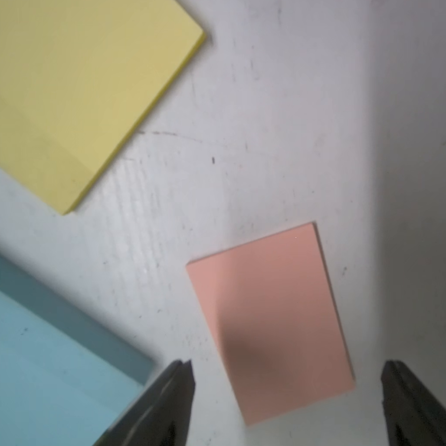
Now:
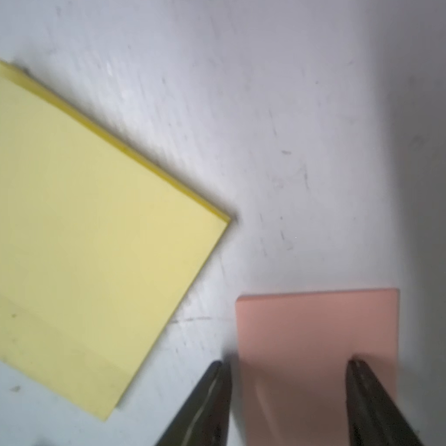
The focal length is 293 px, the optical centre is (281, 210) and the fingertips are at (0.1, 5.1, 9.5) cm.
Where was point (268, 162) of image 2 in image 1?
out of view
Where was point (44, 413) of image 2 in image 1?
out of view
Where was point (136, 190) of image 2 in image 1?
out of view
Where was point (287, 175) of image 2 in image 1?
[262, 6]
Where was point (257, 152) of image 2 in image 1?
out of view
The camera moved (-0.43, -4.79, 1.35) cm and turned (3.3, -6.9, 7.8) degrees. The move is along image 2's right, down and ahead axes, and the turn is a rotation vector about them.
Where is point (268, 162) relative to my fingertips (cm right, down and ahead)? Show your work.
Same point in image 1: out of view, so can't triangulate
Estimated depth ≈ 8.8 cm
Right of the camera = (x − centre x) × depth / focal length = (268 − 281) × 8.8 / 293 = -0.4 cm
Down from the camera = (y − centre y) × depth / focal length = (162 − 210) × 8.8 / 293 = -1.4 cm
Offset = (right, down, depth) − fingertips = (-0.4, -1.4, 8.8) − (0.1, 5.1, 9.5) = (-0.5, -6.5, -0.7) cm
If I closed now, would that point be between the fingertips? no
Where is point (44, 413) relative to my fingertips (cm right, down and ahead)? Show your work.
Same point in image 1: out of view, so can't triangulate
Estimated depth ≈ 10.2 cm
Right of the camera ≈ -8.3 cm
Down from the camera ≈ 6.6 cm
Offset = (right, down, depth) − fingertips = (-8.3, 6.6, 10.2) − (0.1, 5.1, 9.5) = (-8.4, 1.5, 0.7) cm
If I closed now, would that point be between the fingertips? no
